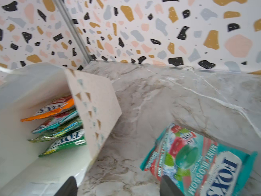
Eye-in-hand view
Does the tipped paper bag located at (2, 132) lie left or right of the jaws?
Left, that's it.
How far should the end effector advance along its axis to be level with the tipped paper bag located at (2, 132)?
Approx. 15.0 centimeters.
